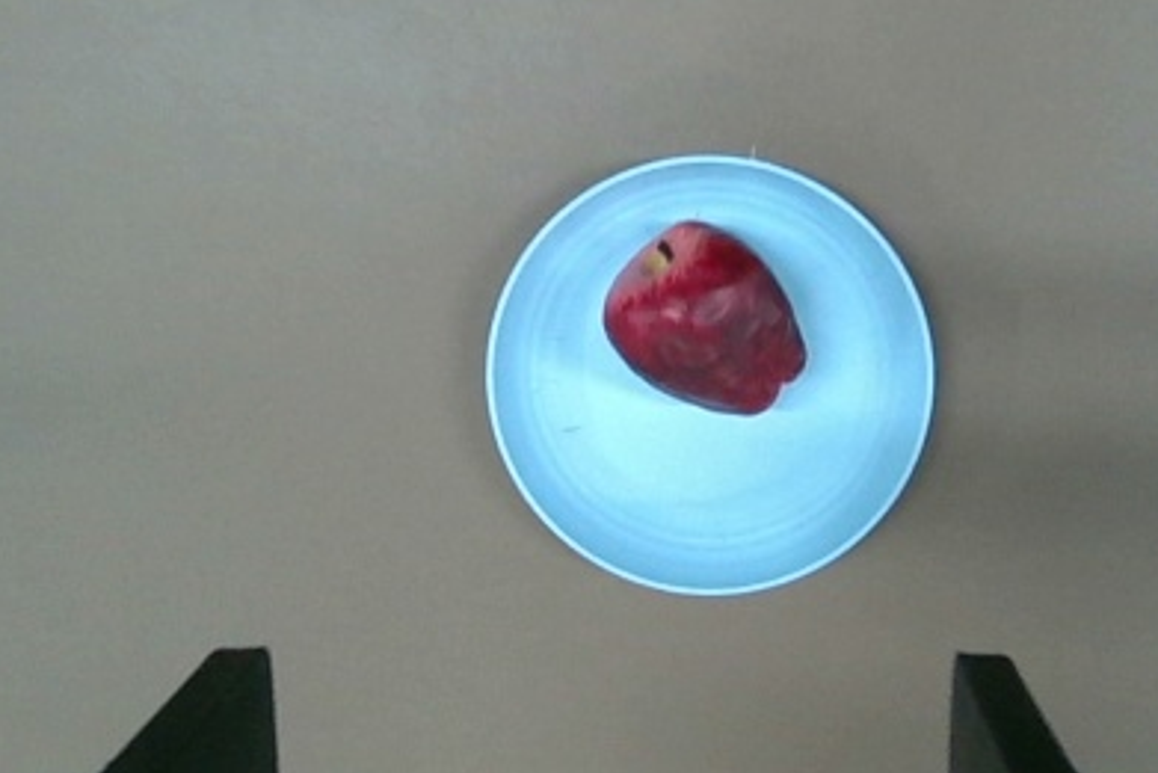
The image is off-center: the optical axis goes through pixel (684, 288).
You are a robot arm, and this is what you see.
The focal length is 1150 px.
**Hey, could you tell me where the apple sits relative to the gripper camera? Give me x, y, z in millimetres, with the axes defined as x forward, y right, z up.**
(457, 5, -12)

